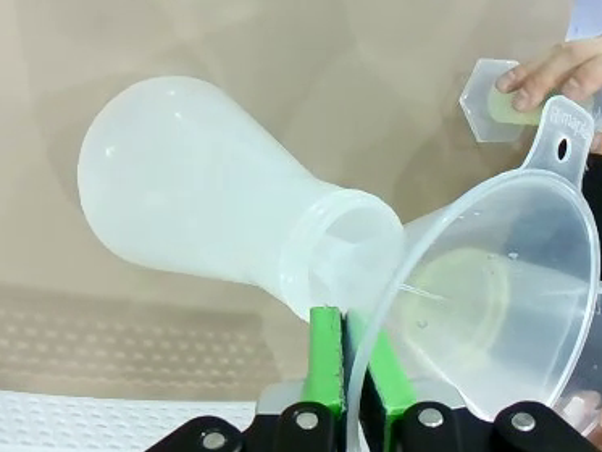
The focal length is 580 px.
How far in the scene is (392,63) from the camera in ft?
1.28

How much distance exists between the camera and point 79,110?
0.950ft

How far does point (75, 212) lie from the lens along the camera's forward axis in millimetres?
301

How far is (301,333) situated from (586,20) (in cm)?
195.2

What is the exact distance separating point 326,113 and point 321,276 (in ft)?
0.70

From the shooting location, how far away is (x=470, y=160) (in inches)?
18.02

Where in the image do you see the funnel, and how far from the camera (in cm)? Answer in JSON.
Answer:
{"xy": [504, 288], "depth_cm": 18.4}

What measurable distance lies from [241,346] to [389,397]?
0.28 meters

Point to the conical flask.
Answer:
[199, 200]

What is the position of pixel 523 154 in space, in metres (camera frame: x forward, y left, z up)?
(0.493, -0.198, 0.063)

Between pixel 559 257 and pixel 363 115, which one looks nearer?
pixel 559 257

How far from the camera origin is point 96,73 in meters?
0.29

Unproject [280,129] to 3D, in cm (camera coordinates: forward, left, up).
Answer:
(35.7, 1.3, 5.9)

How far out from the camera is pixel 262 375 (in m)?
0.40

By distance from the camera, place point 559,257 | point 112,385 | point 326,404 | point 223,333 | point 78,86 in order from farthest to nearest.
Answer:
point 223,333 → point 112,385 → point 78,86 → point 559,257 → point 326,404

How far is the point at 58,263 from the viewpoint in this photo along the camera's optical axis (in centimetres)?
30.3

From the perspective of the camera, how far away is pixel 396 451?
0.11 metres

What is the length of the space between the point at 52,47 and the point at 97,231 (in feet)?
0.33

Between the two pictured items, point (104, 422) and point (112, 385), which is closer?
point (104, 422)
